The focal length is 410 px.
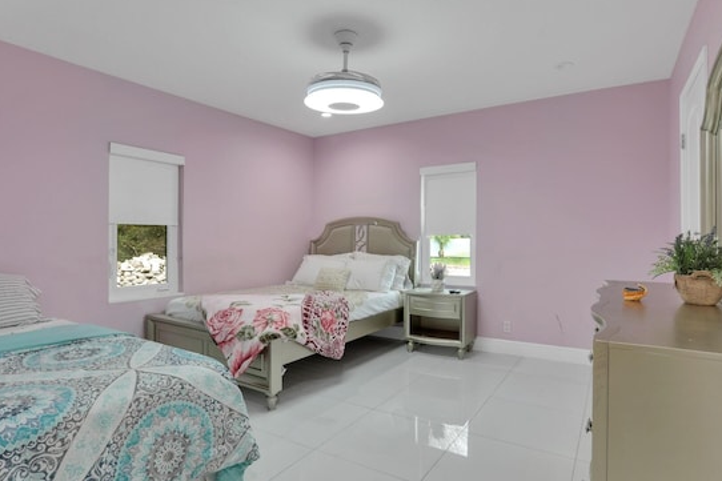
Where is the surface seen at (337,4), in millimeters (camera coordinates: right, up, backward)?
(-136, 1410, -2504)

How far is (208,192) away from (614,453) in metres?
4.15

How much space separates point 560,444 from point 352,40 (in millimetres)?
2926

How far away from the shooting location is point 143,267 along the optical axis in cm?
394

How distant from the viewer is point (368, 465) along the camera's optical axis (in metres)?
2.18

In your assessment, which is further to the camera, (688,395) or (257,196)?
(257,196)

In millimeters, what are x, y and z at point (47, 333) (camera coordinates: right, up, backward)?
(-1788, -536, -2389)

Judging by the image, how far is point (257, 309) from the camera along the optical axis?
122 inches

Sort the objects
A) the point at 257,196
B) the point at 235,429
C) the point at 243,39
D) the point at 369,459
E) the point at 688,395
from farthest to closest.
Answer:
1. the point at 257,196
2. the point at 243,39
3. the point at 369,459
4. the point at 235,429
5. the point at 688,395

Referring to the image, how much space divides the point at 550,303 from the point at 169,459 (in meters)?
3.56

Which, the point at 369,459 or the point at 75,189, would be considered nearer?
the point at 369,459

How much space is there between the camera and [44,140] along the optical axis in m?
3.21

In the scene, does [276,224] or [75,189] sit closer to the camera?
[75,189]

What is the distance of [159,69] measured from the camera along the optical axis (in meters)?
3.47

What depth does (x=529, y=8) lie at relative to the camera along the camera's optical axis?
8.16 ft

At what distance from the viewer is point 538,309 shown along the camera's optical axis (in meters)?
4.05

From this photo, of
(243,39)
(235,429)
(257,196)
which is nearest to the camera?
(235,429)

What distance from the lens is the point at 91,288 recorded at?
3456mm

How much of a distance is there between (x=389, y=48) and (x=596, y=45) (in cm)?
150

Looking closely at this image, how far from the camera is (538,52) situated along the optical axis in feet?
10.0

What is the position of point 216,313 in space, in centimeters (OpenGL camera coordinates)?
(-111, -57, -317)

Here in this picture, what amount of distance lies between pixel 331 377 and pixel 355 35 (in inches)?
109

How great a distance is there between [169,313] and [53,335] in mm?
1378
